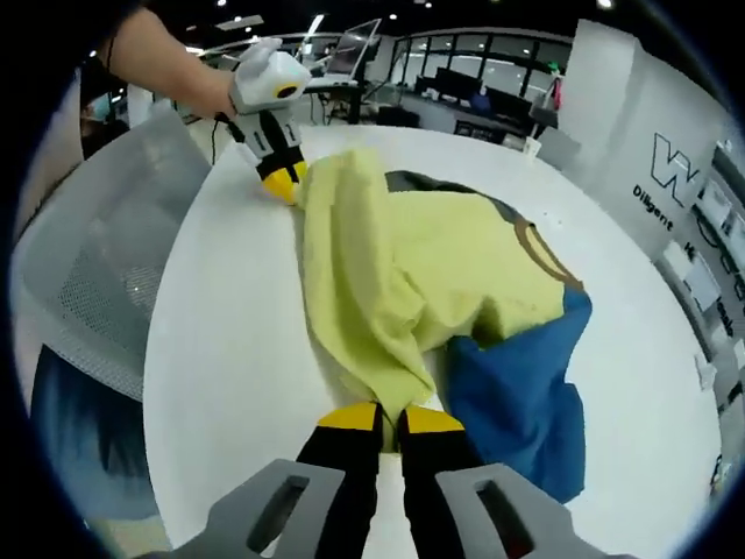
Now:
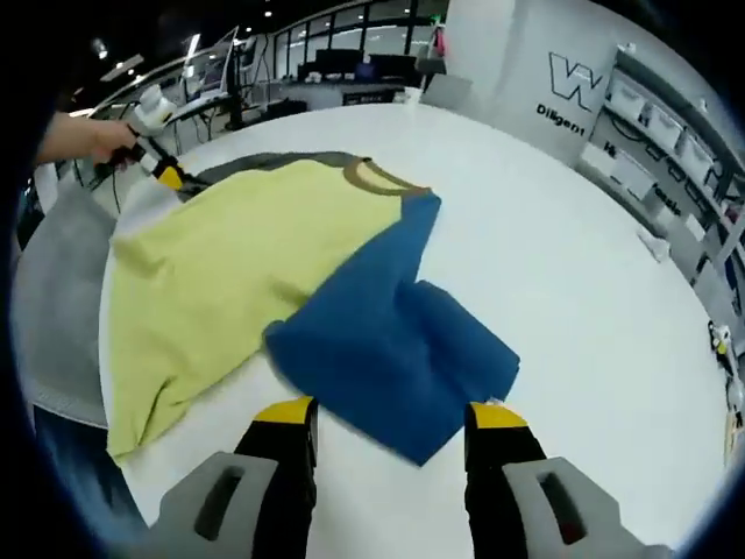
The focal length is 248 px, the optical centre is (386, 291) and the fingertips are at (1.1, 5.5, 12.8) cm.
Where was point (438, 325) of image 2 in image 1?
[562, 421]
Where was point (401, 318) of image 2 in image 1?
[548, 404]
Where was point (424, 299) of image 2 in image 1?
[565, 399]
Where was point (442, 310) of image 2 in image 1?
[571, 415]
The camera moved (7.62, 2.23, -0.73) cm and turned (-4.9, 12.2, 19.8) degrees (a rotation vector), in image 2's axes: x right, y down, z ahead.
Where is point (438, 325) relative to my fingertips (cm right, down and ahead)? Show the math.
In image 1: (562, 421)
Lens distortion: too large to triangulate
Estimated depth ~ 16.2 cm
Right of the camera = (x - centre x) * depth / focal length = (438 - 386) * 16.2 / 248 = 3.4 cm
Down from the camera = (y - centre y) * depth / focal length = (325 - 291) * 16.2 / 248 = 2.2 cm
From the fingertips = (right, down, depth) - fingertips = (3.4, 2.2, 16.2) - (1.1, 5.5, 12.8) = (2.3, -3.3, 3.4) cm
Between the fingers? no
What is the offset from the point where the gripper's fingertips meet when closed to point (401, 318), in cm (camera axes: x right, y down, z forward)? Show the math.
In image 1: (548, 404)
Lens distortion: too large to triangulate
Estimated depth ~ 16.4 cm
Right of the camera = (x - centre x) * depth / focal length = (401 - 386) * 16.4 / 248 = 1.0 cm
Down from the camera = (y - centre y) * depth / focal length = (318 - 291) * 16.4 / 248 = 1.8 cm
From the fingertips = (right, down, depth) - fingertips = (1.0, 1.8, 16.4) - (1.1, 5.5, 12.8) = (-0.1, -3.7, 3.6) cm
Between the fingers? no
